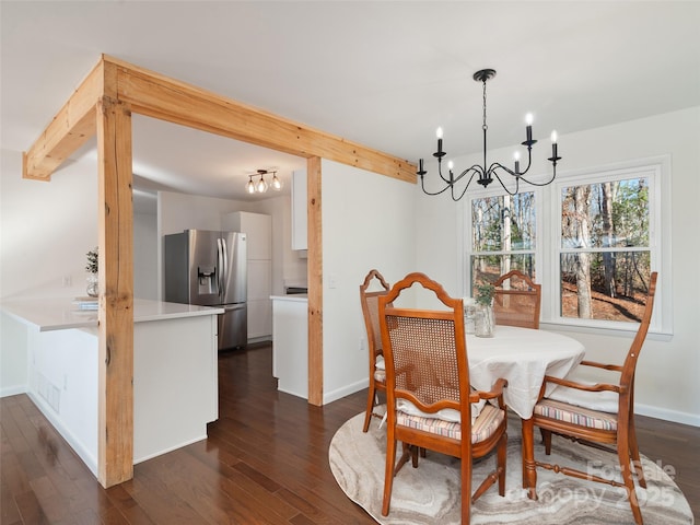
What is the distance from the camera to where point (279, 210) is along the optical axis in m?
6.33

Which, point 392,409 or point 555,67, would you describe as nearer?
point 392,409

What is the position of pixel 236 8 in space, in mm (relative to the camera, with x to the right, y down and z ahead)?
(-515, -1157, 1749)

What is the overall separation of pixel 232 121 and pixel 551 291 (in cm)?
316

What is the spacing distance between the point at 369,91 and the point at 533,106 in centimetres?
128

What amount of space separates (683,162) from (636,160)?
0.99 ft

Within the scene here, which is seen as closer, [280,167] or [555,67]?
[555,67]

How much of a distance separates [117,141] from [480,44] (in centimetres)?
208

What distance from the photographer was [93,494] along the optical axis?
6.84ft

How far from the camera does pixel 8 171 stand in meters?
3.78

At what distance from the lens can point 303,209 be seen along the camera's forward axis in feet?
12.0

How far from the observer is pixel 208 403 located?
2795mm

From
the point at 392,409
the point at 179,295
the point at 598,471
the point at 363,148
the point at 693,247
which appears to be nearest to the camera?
the point at 392,409

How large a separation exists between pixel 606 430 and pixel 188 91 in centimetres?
307

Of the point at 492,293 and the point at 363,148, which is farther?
the point at 363,148

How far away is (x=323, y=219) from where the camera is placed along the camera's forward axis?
348 cm

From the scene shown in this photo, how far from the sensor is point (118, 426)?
7.07 ft

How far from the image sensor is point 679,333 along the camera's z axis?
3.00 metres

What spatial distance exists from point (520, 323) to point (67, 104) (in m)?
3.73

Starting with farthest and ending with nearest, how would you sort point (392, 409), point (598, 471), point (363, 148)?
point (363, 148) > point (598, 471) > point (392, 409)

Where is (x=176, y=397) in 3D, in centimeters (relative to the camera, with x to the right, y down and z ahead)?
(-118, 92, 261)

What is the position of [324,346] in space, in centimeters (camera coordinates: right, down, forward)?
(-23, 76, 348)

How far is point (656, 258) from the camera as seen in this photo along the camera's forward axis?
3119mm
